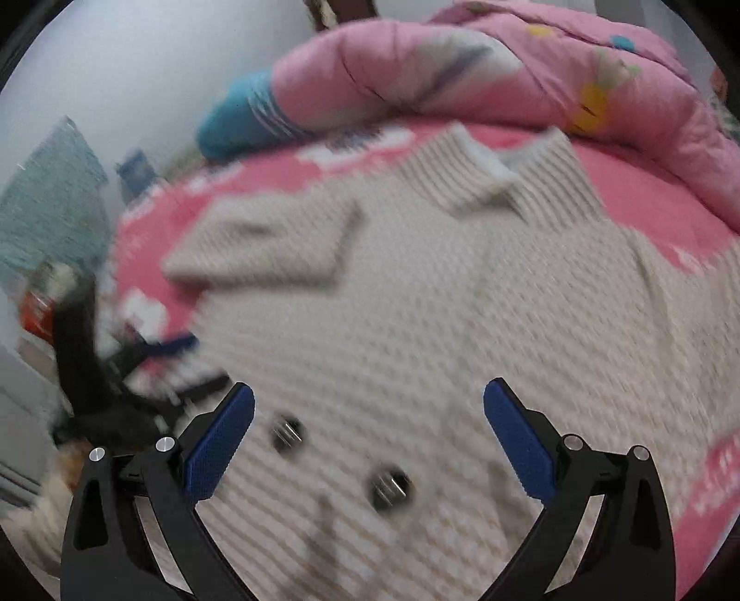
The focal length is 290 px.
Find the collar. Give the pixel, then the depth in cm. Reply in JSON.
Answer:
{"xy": [490, 167], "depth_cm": 27.8}

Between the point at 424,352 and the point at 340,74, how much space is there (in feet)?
1.864

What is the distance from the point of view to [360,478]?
5.63 inches

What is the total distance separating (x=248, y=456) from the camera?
0.550 feet

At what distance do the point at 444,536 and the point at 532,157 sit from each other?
0.363 m

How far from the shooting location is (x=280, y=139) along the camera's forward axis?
60.9cm

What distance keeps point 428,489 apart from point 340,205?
0.882 feet

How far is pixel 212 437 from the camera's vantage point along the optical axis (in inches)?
2.83

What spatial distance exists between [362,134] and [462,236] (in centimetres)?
42.8

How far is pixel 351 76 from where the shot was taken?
17.34 inches

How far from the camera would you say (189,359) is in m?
0.242

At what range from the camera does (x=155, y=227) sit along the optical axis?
0.554 metres

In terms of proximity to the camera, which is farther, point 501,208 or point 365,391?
point 501,208

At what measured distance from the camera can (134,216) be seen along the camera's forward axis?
728 millimetres

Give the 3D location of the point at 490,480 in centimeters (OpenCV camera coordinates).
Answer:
(6.8, 9.6, 12.4)

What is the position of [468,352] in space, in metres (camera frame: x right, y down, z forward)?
(0.064, 0.029, 0.171)

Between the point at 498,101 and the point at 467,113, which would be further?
the point at 467,113

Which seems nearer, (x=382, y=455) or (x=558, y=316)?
(x=382, y=455)
